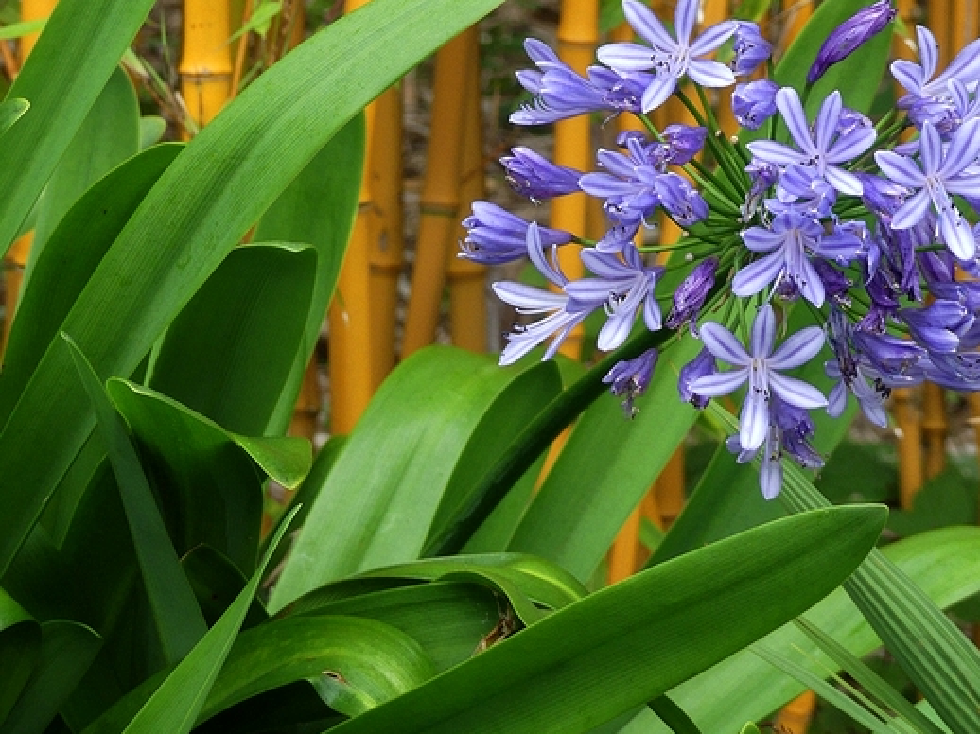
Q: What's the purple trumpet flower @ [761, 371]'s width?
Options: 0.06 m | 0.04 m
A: 0.04 m
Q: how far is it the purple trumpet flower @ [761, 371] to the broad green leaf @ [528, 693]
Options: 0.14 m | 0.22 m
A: 0.14 m
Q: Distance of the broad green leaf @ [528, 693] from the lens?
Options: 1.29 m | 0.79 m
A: 0.79 m
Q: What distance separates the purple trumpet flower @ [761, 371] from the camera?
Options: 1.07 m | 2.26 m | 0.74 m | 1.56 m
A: 0.74 m
